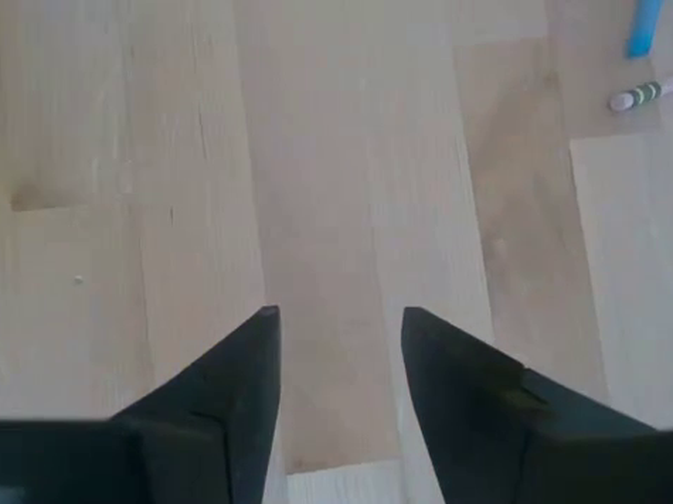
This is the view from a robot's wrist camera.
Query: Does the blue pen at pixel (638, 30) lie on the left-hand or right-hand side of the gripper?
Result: right
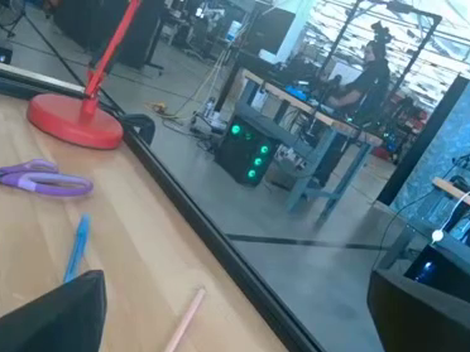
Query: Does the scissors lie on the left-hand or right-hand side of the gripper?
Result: left
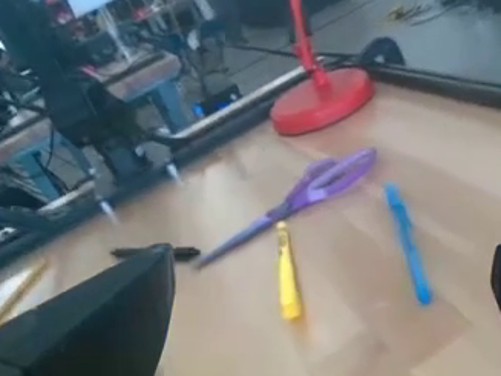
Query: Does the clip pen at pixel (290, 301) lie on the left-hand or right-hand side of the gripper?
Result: left
